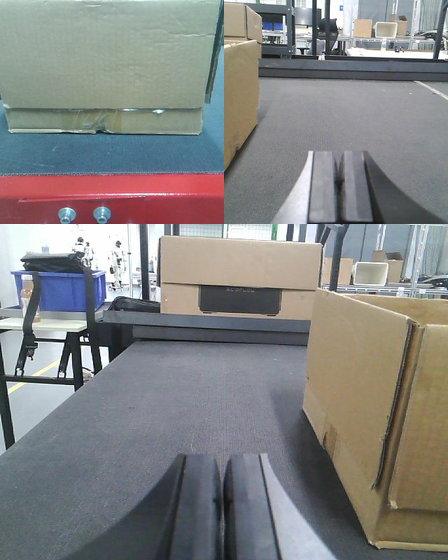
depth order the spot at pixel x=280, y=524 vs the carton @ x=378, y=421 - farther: the carton @ x=378, y=421
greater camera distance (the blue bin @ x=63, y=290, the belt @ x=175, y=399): the blue bin
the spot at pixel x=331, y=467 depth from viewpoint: 41.1 centimetres
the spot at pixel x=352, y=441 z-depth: 33.9 centimetres
